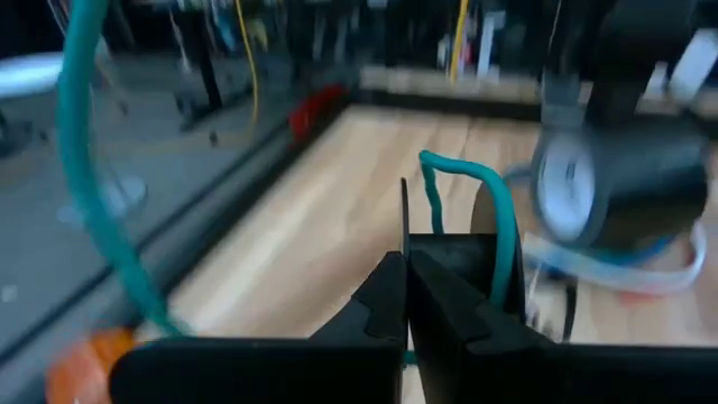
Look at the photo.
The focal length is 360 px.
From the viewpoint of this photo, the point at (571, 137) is 0.27 m away.
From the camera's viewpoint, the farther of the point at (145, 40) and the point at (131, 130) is the point at (145, 40).
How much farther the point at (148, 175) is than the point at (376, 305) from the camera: 1.96 m.
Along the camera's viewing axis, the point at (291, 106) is 2.75 m out.
